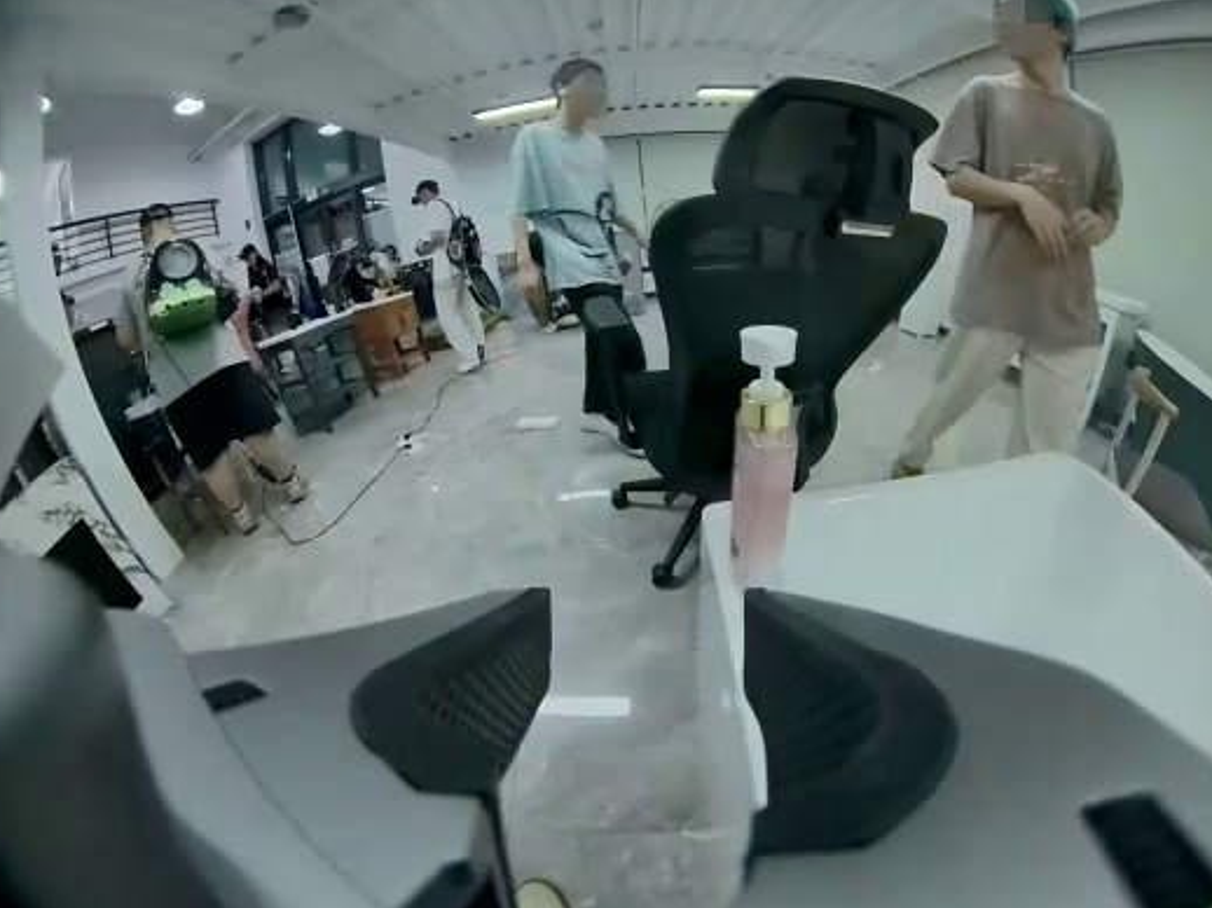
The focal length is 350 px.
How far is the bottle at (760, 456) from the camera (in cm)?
25.2
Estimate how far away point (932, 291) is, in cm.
254.5
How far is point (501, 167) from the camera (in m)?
4.176
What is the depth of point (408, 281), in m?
3.372
